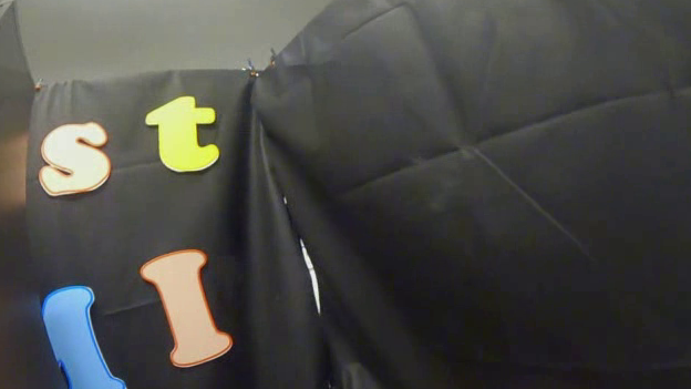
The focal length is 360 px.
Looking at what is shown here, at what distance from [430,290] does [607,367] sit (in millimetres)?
336

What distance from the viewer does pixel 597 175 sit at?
0.355 metres

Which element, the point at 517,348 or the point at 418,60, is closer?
the point at 517,348

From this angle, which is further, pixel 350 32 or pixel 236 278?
pixel 236 278

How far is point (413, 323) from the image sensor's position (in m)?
0.623

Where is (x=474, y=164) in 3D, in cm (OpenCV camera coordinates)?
(18.8, -5.7, 50.1)

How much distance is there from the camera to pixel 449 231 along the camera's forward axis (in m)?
0.540

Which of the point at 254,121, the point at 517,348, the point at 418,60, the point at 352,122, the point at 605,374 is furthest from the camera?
the point at 254,121

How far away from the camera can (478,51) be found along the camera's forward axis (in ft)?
1.581

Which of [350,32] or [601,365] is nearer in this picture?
[601,365]

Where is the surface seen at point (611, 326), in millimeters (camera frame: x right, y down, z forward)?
(340, 159, 326)

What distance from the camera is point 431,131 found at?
564 mm

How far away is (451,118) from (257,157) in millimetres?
672

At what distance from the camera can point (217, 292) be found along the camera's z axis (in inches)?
33.39

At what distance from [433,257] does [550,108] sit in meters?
0.330

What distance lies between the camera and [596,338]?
1.117 feet

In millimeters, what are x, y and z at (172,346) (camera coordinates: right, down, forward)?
(-423, 396, 709)

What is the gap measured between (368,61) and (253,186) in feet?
1.763

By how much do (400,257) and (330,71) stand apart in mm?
498

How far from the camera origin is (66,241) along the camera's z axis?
0.631 m

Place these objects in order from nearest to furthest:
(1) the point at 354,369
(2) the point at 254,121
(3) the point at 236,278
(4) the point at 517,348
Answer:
(4) the point at 517,348, (1) the point at 354,369, (3) the point at 236,278, (2) the point at 254,121

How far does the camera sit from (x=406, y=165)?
0.608 meters

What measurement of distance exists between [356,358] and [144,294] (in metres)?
0.562
